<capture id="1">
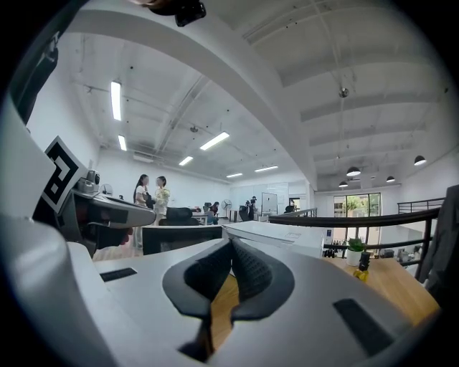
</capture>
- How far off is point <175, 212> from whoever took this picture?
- 1.26 m.
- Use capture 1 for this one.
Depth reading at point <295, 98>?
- 2.31 m.
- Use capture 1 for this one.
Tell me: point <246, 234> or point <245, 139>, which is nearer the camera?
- Point <246, 234>.
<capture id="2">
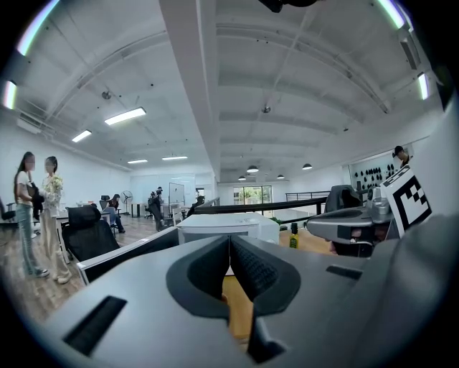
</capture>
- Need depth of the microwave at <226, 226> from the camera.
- 0.47 m.
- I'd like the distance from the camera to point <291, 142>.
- 5.34 m.
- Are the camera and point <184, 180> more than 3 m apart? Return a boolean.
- True
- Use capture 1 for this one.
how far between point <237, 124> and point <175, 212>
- 3.59 m.
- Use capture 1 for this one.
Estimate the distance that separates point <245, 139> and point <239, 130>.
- 0.67 m.
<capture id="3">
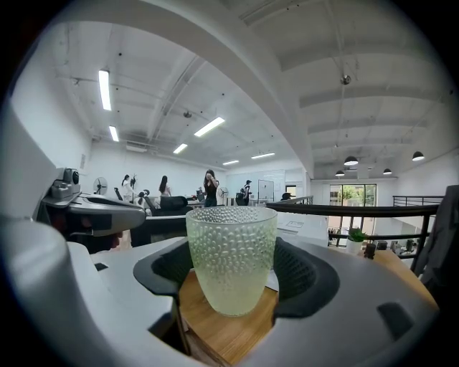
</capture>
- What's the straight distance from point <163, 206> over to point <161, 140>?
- 5.45 m.
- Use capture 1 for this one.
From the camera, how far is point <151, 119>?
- 3.06 m.
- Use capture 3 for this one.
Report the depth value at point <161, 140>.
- 4.93 m.
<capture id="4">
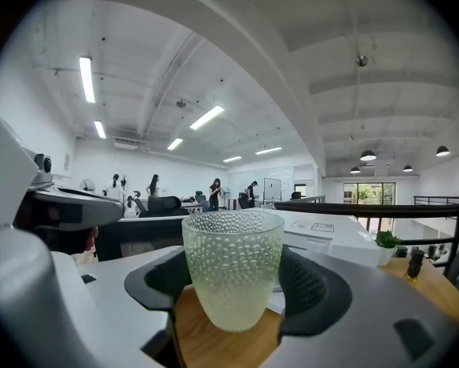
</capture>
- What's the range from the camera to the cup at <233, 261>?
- 0.10 m.
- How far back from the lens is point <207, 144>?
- 6.84 m.
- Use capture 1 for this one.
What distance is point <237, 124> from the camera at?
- 3.63 m.
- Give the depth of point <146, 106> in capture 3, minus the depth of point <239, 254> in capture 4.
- 2.50 m.
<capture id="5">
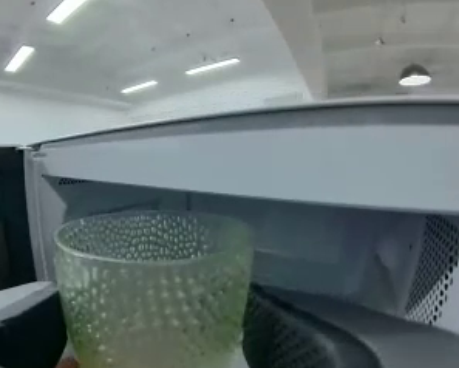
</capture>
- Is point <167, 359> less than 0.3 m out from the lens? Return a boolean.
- True
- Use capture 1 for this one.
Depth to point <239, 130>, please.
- 3.99 m.
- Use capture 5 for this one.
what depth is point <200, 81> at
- 6.75 m.
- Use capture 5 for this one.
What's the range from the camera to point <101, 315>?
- 0.10 m.
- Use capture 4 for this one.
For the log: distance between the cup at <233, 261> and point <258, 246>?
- 0.03 m.
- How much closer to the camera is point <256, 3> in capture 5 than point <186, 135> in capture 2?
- 0.63 m.
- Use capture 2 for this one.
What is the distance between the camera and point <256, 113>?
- 3.49 m.
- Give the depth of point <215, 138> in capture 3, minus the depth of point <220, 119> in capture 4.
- 1.05 m.
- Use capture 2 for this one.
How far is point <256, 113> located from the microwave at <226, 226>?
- 4.22 m.
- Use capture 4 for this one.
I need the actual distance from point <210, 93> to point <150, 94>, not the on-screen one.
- 1.67 m.
